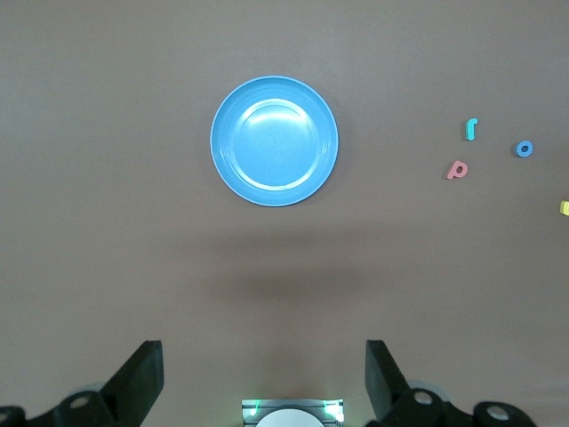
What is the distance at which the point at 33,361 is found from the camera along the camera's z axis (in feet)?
2.151

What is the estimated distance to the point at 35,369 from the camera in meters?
0.659

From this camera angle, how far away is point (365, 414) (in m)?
0.660

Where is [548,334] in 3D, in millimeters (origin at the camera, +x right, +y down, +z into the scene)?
(468, 211, 613)

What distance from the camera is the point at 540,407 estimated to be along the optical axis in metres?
0.645

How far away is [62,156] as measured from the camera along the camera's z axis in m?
0.571

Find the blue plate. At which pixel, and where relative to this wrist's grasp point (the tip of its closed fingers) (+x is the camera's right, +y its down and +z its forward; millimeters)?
(273, 140), offset (-12, -184, 386)

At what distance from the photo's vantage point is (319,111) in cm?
53.0

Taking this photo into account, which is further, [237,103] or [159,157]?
[159,157]

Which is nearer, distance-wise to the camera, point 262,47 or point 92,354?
point 262,47

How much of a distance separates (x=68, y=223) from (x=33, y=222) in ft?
0.208

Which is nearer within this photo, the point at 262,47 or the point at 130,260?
the point at 262,47

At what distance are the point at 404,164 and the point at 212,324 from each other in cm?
43.7

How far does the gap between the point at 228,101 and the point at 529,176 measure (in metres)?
0.499

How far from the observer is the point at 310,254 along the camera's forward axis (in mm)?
595

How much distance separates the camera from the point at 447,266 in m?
0.592

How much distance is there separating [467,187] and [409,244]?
0.131 metres

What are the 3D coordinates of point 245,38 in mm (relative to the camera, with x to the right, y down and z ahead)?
(-64, -274, 526)
